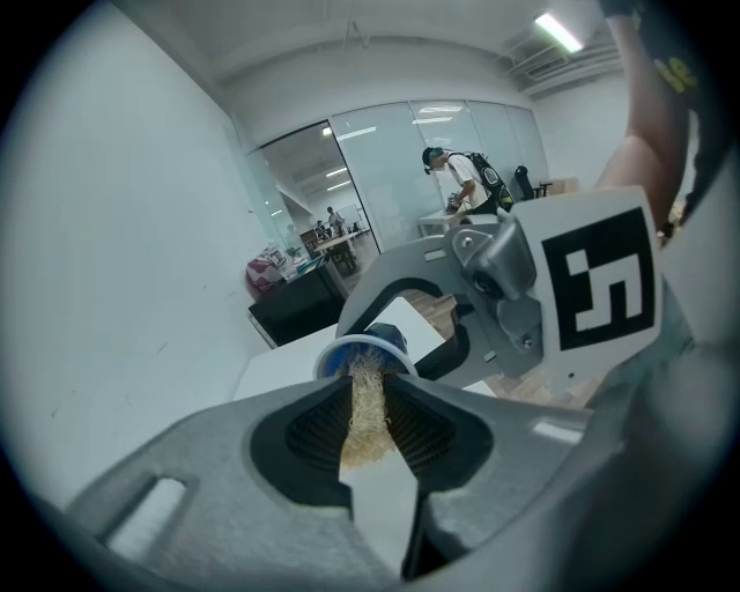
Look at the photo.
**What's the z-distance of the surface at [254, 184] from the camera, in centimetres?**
106.9cm

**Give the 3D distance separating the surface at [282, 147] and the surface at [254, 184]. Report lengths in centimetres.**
120.7cm

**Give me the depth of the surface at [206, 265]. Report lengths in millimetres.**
509mm

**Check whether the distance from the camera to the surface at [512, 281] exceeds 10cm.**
no

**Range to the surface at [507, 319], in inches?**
3.1in

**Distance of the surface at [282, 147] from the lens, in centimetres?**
169.4cm

